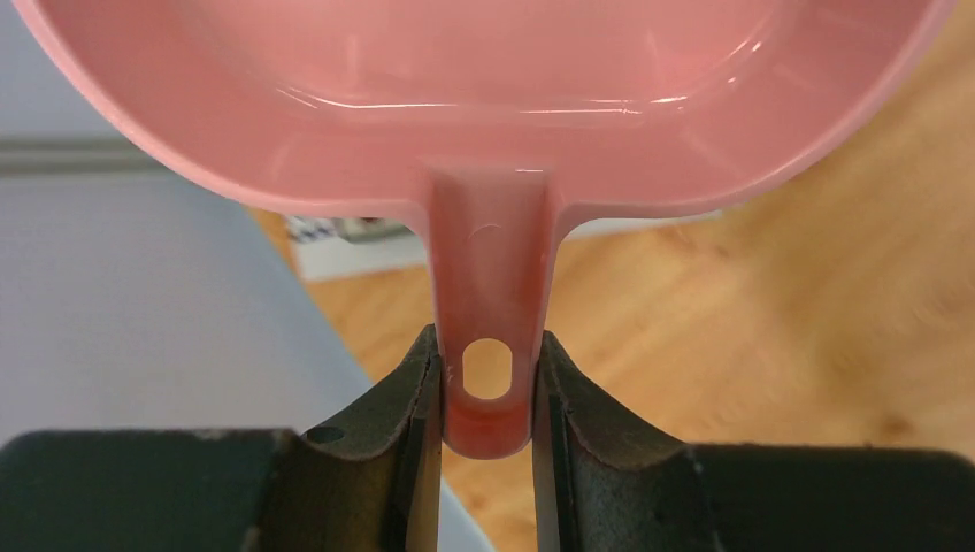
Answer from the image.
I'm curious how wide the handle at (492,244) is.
About 24 mm
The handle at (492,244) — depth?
About 102 mm
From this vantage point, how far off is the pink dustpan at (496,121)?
About 109 mm
